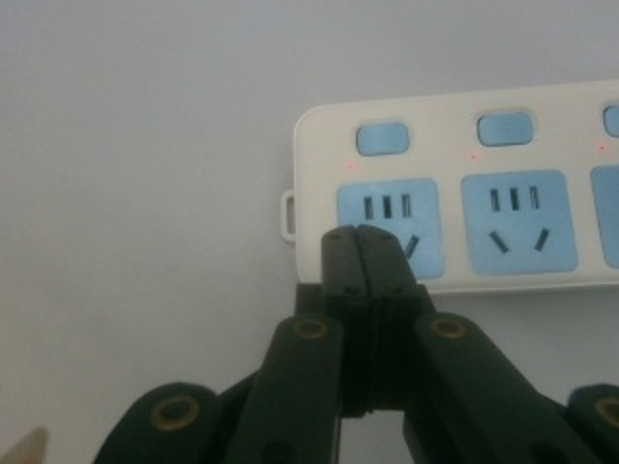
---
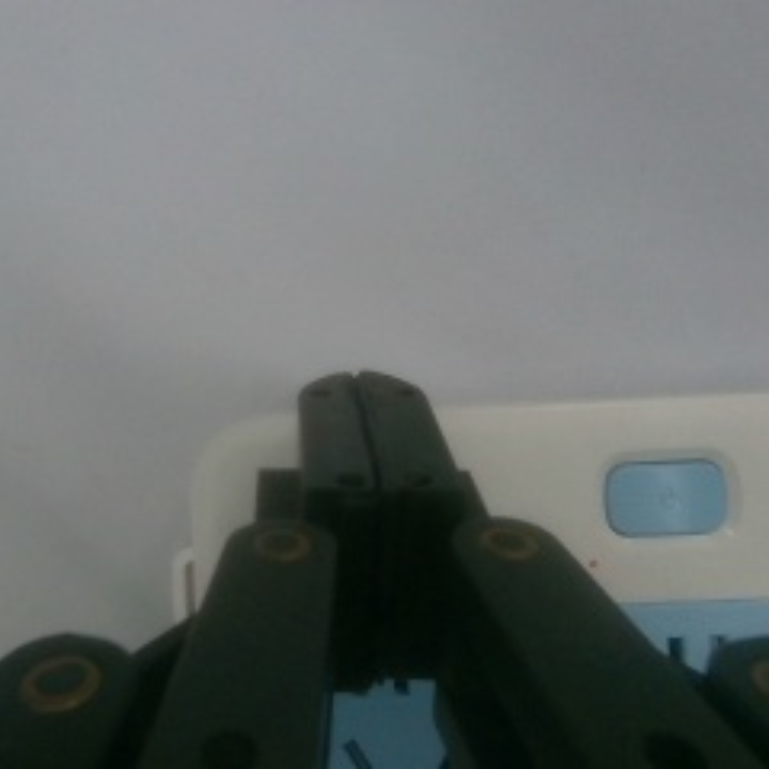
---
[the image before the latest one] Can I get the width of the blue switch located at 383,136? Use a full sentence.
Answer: The real width of the blue switch located at 383,136 is roughly 12 mm.
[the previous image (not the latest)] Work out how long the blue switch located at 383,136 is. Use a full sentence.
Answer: Lengthwise, the blue switch located at 383,136 comes in at around 18 mm.
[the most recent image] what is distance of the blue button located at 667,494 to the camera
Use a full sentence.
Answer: Relative to the camera, the blue button located at 667,494 sits at a depth of 108 mm.
